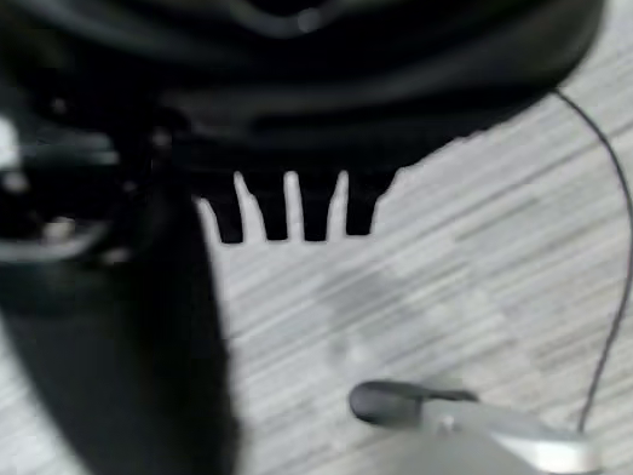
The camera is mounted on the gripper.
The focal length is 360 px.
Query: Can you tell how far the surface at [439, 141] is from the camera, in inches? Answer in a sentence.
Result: Relative to the camera, the surface at [439, 141] sits at a depth of 2.6 in.
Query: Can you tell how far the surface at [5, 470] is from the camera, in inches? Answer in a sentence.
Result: Relative to the camera, the surface at [5, 470] sits at a depth of 25.3 in.
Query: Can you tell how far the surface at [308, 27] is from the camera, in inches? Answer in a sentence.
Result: Relative to the camera, the surface at [308, 27] sits at a depth of 1.8 in.
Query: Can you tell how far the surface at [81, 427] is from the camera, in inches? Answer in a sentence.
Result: Relative to the camera, the surface at [81, 427] sits at a depth of 2.9 in.
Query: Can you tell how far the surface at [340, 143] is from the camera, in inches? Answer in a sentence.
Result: Relative to the camera, the surface at [340, 143] sits at a depth of 2.5 in.
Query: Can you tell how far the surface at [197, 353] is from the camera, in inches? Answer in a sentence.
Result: Relative to the camera, the surface at [197, 353] sits at a depth of 3.1 in.
